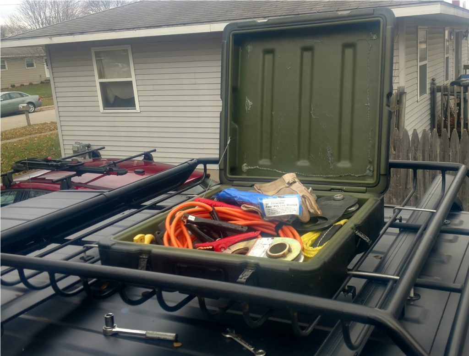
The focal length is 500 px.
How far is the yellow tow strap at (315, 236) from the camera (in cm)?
215.4
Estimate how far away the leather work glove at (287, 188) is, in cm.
260.7
